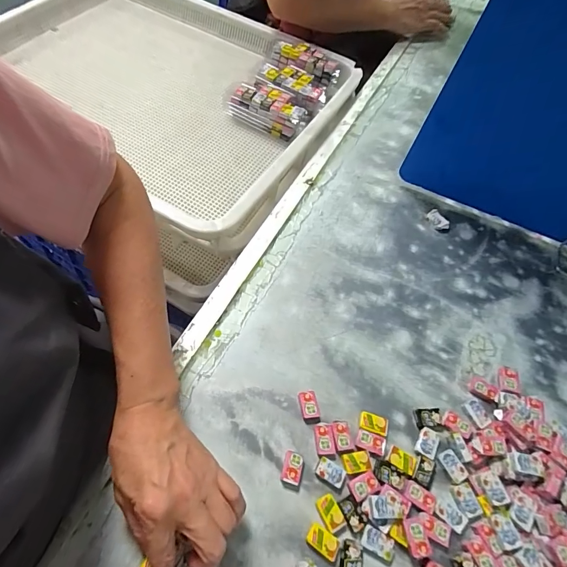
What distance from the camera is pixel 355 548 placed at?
0.35m

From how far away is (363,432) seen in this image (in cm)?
39.6

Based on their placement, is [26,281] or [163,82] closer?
[26,281]

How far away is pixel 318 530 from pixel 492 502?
0.16 metres

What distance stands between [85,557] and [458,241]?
54.5 centimetres

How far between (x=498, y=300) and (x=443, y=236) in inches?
4.14

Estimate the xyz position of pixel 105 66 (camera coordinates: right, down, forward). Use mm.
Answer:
(-361, -441, 712)

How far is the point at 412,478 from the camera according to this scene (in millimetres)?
382

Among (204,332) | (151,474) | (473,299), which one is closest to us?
(151,474)

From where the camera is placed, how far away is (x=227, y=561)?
1.102ft

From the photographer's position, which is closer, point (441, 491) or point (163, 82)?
point (441, 491)

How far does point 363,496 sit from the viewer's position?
1.205ft

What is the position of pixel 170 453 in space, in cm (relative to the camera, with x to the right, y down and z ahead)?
(-9.1, 13.4, 30.3)

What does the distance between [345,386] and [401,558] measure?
5.80 inches

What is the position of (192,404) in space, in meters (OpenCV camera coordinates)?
(-0.095, 0.122, 0.388)

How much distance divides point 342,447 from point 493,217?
393 mm

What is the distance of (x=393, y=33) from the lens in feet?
2.51

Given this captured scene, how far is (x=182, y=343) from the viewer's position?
415mm

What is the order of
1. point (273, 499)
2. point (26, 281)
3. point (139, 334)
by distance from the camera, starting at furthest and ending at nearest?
1. point (273, 499)
2. point (139, 334)
3. point (26, 281)

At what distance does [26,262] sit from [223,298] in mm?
244

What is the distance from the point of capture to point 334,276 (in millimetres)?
486

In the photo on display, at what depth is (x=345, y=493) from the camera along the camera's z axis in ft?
1.21
